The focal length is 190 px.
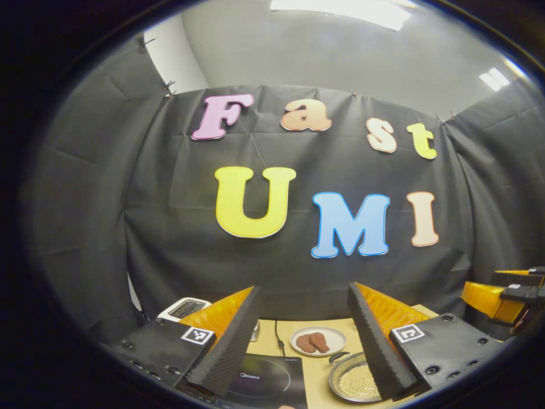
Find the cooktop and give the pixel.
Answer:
(267,380)

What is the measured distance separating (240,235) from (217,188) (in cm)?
23.7

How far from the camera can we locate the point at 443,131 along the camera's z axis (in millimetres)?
811

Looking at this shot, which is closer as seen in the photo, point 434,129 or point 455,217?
point 455,217

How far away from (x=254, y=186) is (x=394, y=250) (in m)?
0.676

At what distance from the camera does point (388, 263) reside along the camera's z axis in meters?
0.631

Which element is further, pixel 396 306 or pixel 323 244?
pixel 323 244

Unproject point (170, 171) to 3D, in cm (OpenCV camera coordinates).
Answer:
(-47.9, -17.2, 74.6)

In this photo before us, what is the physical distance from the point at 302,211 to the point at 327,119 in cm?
58.9

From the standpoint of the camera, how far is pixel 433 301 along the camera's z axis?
22.19 inches

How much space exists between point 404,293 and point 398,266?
17.8 cm

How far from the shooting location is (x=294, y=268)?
2.193 ft

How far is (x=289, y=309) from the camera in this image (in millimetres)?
656

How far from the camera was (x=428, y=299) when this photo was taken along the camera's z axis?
57.1cm

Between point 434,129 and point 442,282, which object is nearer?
point 442,282

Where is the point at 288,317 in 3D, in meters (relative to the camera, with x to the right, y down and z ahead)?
(0.047, 0.556, 0.654)

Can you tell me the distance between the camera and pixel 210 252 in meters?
0.687

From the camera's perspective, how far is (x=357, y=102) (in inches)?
35.70
